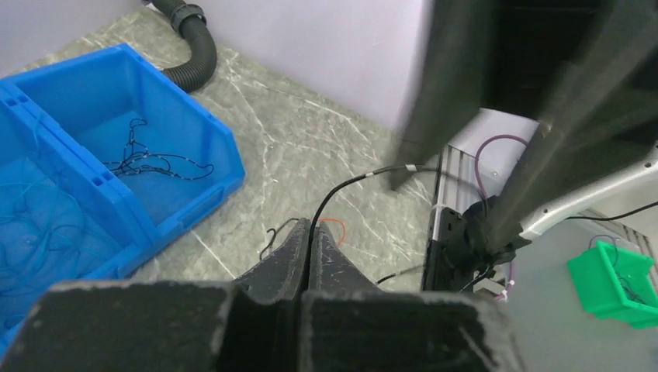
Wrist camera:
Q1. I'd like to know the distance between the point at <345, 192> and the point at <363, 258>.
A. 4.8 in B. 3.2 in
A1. A.

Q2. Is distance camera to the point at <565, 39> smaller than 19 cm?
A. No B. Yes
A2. B.

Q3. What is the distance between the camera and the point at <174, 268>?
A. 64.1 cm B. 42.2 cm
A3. B.

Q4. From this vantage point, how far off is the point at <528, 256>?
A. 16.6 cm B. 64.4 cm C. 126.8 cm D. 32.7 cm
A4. B.

